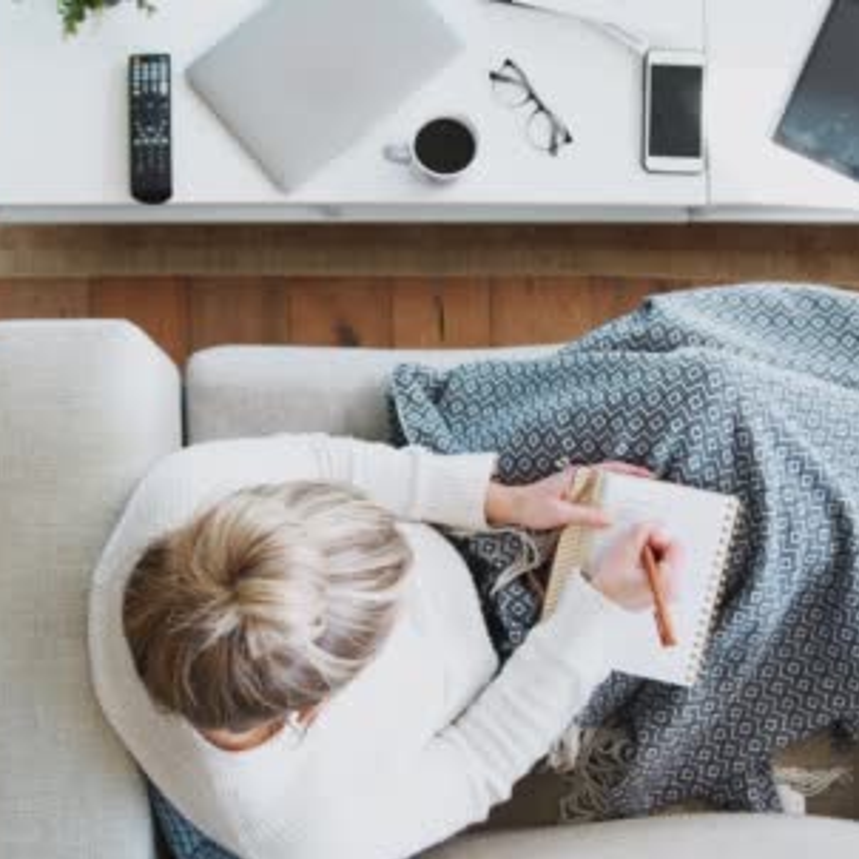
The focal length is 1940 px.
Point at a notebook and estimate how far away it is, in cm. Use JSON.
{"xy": [695, 578], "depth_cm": 226.6}
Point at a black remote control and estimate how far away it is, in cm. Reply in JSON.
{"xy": [152, 126], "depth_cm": 259.5}
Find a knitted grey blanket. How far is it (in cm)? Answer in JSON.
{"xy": [829, 496], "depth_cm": 232.2}
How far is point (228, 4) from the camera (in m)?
2.630
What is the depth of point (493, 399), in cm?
241.4
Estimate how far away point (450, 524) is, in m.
2.309
